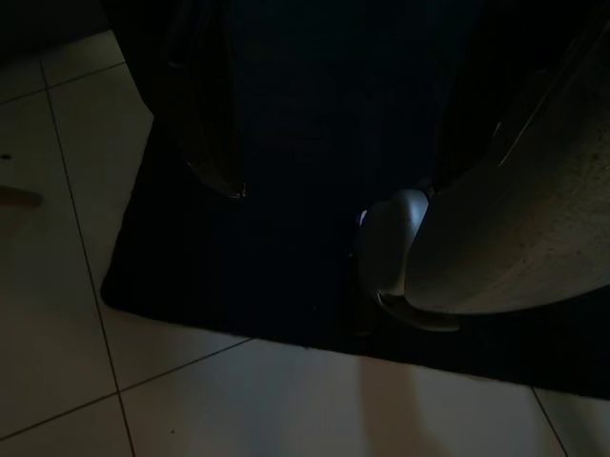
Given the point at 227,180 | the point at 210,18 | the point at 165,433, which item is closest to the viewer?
the point at 210,18

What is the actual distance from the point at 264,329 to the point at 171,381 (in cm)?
15.8

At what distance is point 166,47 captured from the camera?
6.5cm

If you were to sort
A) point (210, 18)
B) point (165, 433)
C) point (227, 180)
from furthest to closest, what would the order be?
point (165, 433) → point (227, 180) → point (210, 18)

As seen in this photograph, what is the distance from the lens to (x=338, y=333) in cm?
58.5

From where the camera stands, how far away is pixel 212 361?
57.6 cm

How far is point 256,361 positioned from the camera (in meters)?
0.578

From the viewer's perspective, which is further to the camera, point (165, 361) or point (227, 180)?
point (165, 361)

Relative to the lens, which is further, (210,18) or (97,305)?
(97,305)

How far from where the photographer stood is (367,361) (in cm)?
57.7

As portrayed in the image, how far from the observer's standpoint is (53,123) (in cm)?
71.5

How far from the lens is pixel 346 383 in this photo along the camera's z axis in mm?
571

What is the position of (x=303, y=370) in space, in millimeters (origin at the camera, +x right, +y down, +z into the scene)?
(-5, 211, 575)

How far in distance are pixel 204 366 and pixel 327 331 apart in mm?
194

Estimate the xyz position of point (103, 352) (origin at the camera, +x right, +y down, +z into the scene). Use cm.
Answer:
(-31.3, 18.6, 57.8)

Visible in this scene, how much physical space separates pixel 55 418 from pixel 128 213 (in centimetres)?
32.7

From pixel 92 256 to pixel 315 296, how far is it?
373 millimetres

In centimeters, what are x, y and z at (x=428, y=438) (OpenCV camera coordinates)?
(18.0, 30.6, 55.7)

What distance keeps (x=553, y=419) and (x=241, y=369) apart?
485mm

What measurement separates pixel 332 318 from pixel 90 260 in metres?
0.407

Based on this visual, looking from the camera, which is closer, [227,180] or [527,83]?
[527,83]

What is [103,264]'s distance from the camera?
61.6cm

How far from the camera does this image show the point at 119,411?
556mm
